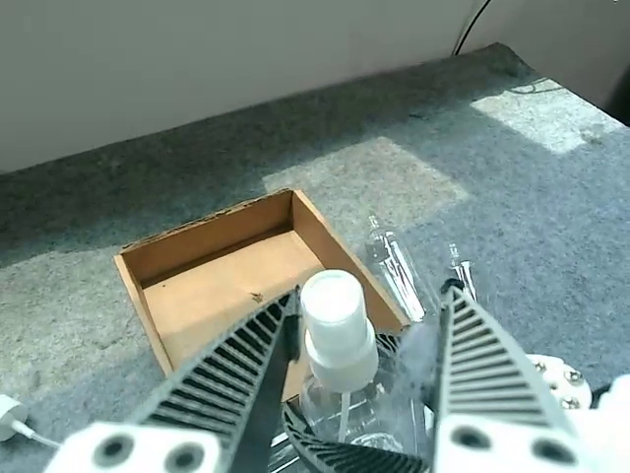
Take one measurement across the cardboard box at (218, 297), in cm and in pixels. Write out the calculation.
Physical size ≈ 15.5 cm
Opposite edges: (141, 322), (354, 255)
Apparent size = √((354 - 141)² + (322 - 255)²) = 223 px
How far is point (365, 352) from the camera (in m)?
0.142
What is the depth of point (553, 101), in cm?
58.6
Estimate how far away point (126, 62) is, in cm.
41.2
